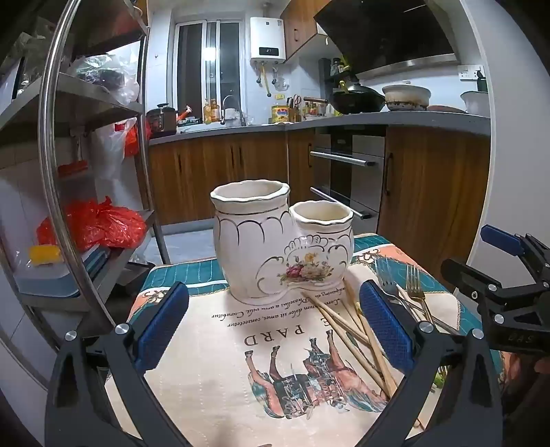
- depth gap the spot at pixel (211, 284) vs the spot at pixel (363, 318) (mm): 67
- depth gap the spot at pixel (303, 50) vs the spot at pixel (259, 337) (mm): 1175
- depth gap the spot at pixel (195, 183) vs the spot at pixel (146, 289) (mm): 1253
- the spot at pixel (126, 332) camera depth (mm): 58
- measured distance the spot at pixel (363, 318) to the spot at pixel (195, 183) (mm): 1532
